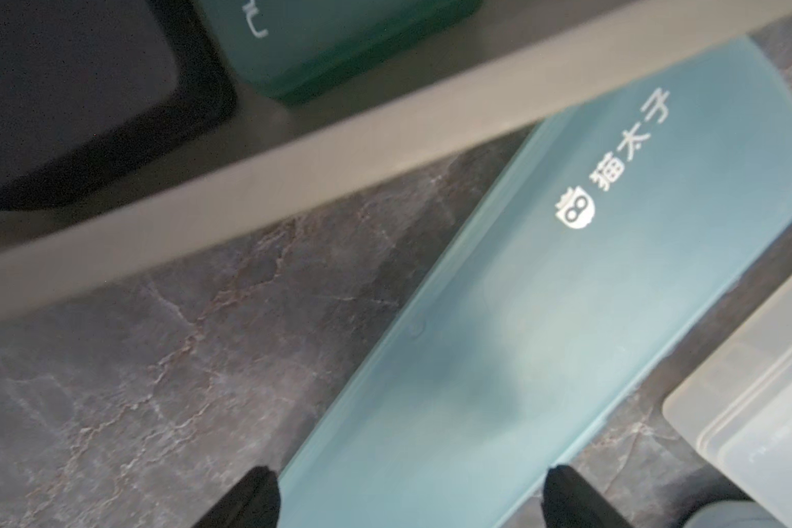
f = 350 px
### How should I move — left/right, up/down — so the gripper aims at the light blue case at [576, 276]?
[1] 2.0 inches to the left / 1.7 inches up
[2] 2.0 inches to the right / 1.7 inches up
[3] 2.0 inches to the right / 1.7 inches down
[4] 2.0 inches to the left / 1.7 inches down
2

### how much further does the gripper need to advance to be level with the light blue case
[1] 1.3 inches
[2] 0.3 inches
[3] 0.8 inches
[4] 0.5 inches
1

